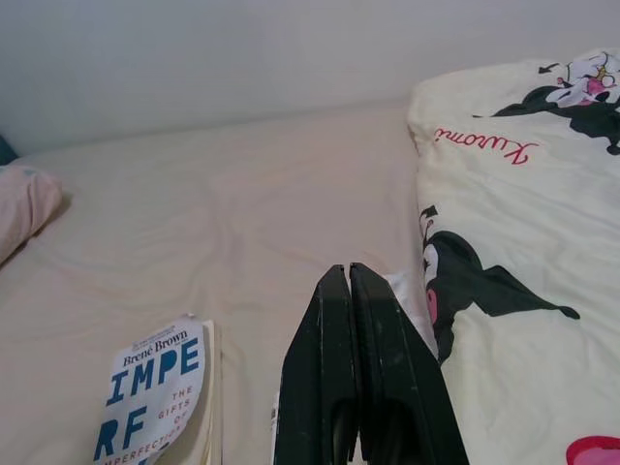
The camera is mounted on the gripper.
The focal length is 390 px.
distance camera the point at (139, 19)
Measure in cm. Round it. The depth of the point at (139, 19) is 87 centimetres.
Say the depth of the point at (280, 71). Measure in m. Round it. The z-distance from the camera to the point at (280, 71) is 0.90 metres.
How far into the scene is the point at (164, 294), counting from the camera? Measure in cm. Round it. Seen from the camera, the point at (164, 294) lies at a depth of 59 centimetres.
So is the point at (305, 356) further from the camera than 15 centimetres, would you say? no
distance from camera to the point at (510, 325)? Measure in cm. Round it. Measured from the camera, the point at (510, 325) is 37 centimetres away.
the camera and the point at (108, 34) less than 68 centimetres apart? no
